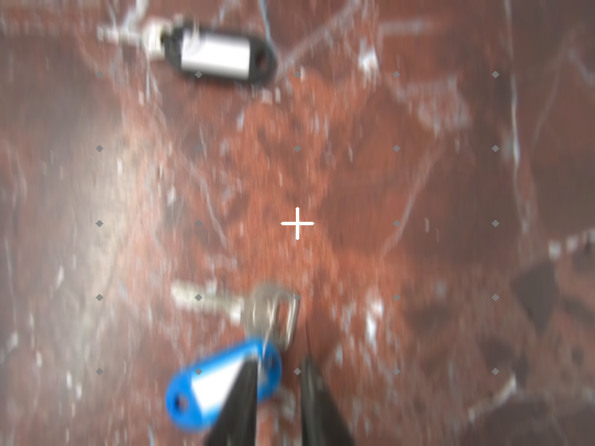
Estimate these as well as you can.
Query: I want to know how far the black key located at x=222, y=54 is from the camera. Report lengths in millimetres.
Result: 111 mm
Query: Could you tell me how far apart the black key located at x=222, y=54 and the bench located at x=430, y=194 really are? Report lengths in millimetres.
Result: 113 mm
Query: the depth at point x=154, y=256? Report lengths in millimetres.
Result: 103 mm
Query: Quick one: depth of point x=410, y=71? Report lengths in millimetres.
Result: 128 mm
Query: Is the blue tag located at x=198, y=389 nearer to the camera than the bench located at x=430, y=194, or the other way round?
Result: the blue tag
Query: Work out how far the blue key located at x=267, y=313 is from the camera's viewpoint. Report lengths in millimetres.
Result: 106 mm
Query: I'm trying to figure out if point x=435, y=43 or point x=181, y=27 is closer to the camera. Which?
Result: point x=181, y=27
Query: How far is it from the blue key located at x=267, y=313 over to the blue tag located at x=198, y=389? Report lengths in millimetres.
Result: 40 mm
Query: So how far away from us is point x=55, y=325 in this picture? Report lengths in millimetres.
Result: 95 mm
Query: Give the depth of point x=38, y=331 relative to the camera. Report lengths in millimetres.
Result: 94 mm
